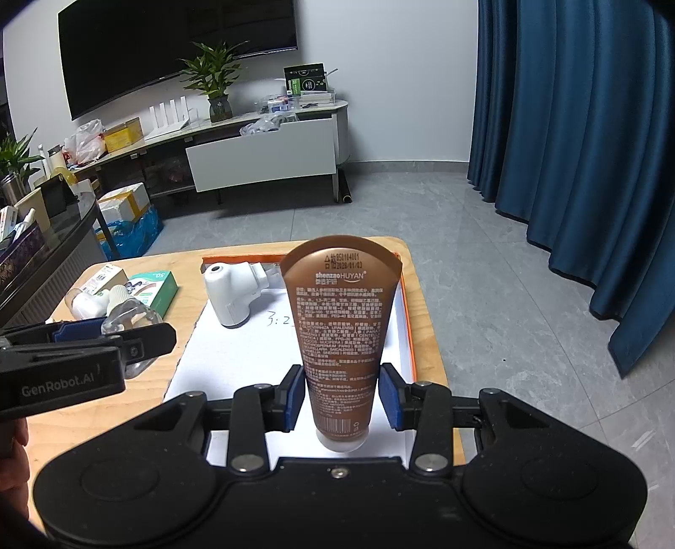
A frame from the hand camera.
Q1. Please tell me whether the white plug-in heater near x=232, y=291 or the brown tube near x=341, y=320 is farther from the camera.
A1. The white plug-in heater.

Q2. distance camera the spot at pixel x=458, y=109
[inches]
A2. About 53.4 in.

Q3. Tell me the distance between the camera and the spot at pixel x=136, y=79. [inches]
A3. About 41.9 in.

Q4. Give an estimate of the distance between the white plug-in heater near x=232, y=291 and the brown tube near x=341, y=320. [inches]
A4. About 8.2 in.

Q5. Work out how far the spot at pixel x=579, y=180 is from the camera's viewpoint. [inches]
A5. About 28.8 in.

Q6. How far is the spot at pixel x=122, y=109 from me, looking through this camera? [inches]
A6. About 46.9 in.

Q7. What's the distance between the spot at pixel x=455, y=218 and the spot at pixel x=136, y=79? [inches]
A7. About 68.6 in.

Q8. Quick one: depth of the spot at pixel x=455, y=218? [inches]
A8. About 48.9 in.

